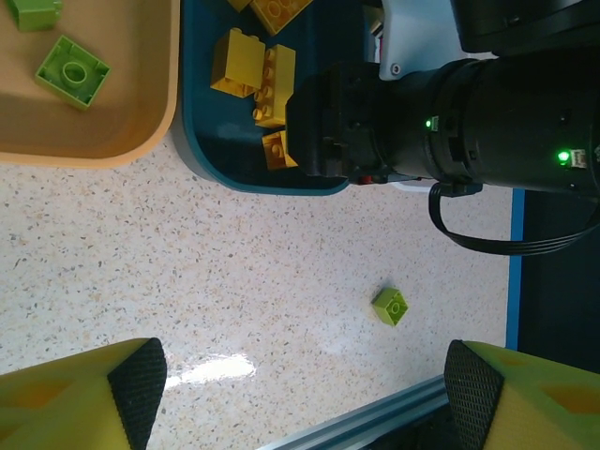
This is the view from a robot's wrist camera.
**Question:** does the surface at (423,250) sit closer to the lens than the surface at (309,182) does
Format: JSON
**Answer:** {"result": false}

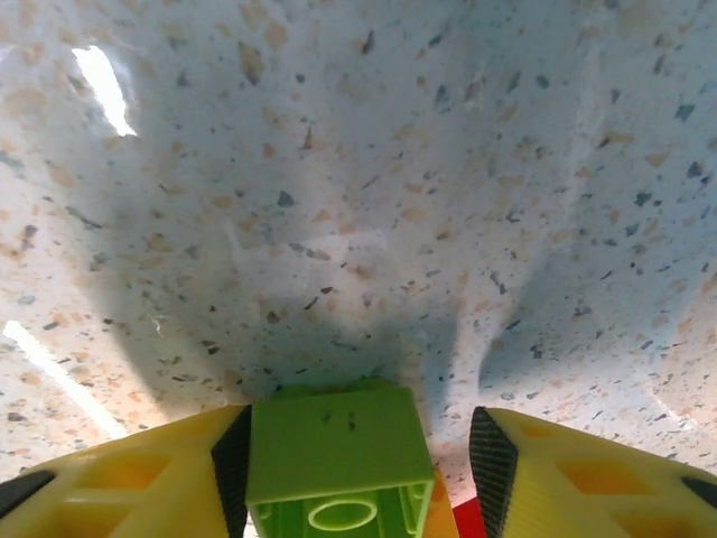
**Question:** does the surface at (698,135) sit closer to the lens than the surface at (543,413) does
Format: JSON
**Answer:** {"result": true}

